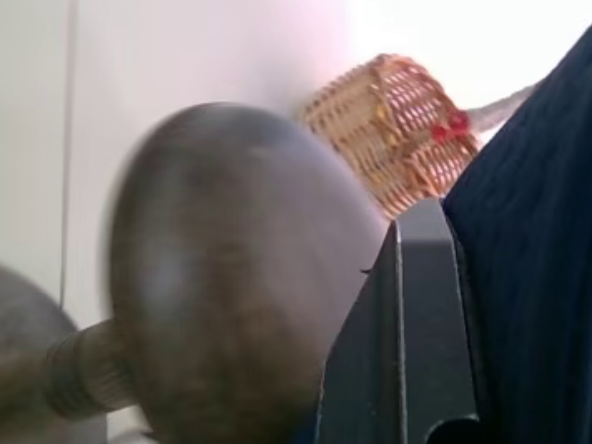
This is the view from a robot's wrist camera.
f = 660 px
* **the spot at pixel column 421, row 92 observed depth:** 58.1cm
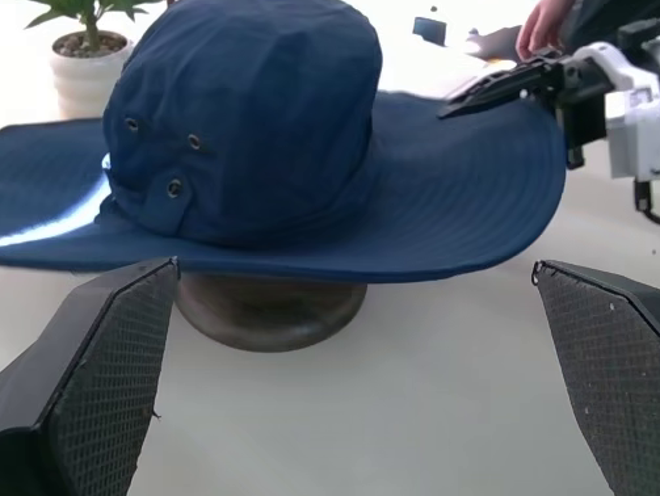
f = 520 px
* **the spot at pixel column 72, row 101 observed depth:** 50.5cm
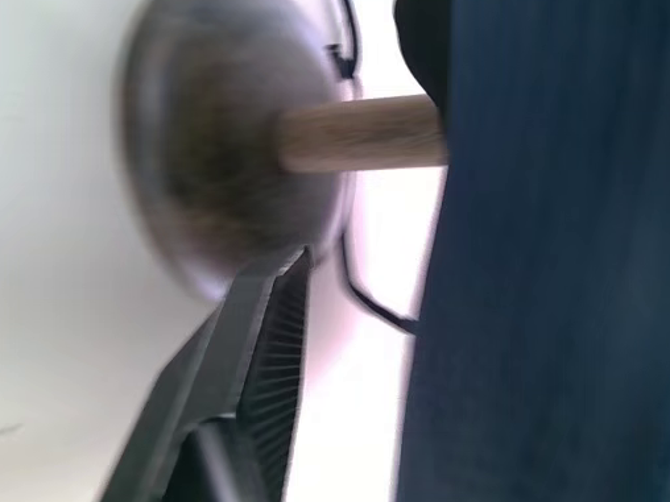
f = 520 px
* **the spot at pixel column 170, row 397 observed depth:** 6.2cm
